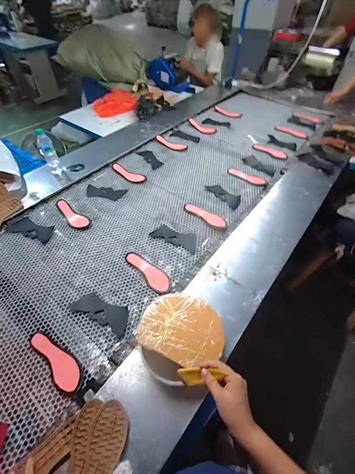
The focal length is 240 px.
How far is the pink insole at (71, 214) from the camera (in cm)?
110.6
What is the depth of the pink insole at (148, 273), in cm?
92.3
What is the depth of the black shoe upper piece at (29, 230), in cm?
104.9
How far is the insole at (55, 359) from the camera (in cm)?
72.0
